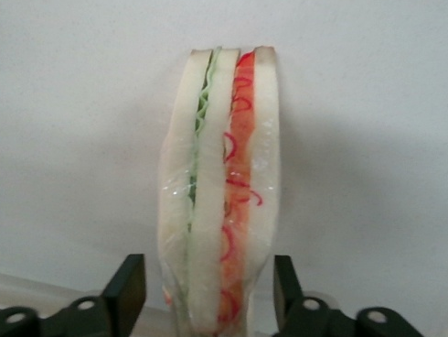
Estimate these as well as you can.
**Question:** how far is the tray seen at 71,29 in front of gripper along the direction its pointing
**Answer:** around 2.0 in

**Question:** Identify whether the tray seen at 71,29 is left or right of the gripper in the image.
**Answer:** left

